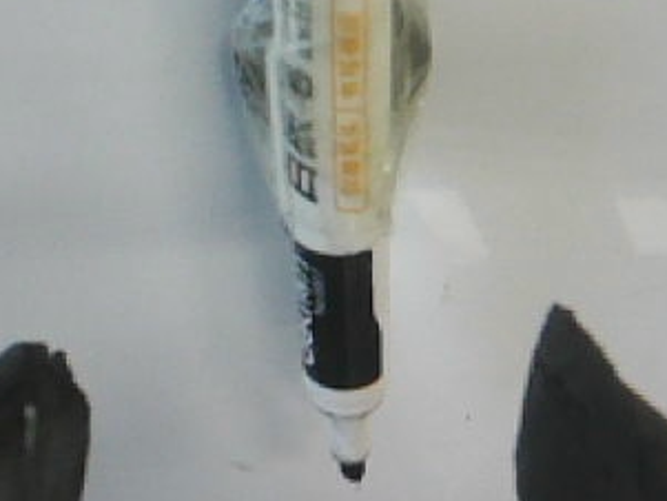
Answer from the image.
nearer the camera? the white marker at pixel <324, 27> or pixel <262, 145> the white marker at pixel <324, 27>
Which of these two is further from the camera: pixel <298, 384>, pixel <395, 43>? pixel <298, 384>
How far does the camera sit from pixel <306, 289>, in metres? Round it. 0.18 m
